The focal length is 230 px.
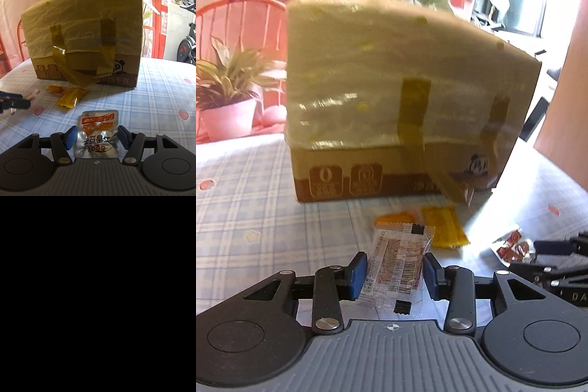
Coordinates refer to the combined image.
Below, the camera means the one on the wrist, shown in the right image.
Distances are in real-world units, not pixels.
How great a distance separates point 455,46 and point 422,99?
6.4cm

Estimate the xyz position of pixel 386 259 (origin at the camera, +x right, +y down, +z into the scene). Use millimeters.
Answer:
(-4, 42, 147)

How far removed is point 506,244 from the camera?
9.60 inches

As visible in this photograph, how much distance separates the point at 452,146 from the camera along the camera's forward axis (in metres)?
0.256

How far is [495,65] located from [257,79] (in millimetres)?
457

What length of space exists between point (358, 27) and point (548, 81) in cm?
100.8

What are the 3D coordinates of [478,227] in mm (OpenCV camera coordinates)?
(120, 43, 292)

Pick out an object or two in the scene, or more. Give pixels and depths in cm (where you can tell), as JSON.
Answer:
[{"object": "box", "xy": [398, 99], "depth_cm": 20.0}, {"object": "clear packet", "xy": [398, 265]}]

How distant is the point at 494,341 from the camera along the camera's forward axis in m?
0.048

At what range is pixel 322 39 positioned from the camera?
0.472 ft

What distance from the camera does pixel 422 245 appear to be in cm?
14.9

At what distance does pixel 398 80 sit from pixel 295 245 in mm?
196

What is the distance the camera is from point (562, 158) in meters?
0.500

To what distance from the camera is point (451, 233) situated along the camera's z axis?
26.1 centimetres

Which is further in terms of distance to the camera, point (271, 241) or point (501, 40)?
point (271, 241)

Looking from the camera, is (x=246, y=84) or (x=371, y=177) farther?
(x=246, y=84)

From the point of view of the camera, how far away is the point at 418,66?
18.1 cm

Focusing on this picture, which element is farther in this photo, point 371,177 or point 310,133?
point 371,177
